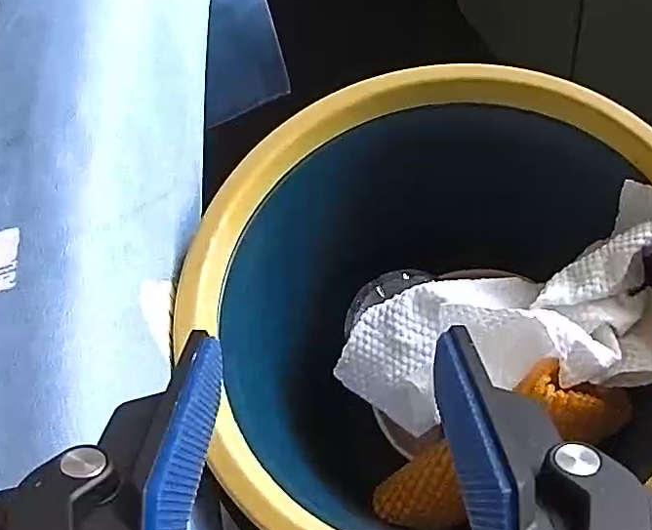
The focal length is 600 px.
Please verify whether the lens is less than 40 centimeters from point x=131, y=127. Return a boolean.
True
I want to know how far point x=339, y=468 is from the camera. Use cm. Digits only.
31.9
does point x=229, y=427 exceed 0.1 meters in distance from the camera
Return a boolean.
True
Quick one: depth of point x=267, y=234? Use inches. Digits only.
11.1
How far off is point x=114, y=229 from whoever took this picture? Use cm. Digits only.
22.5
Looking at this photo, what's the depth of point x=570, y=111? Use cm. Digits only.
25.7
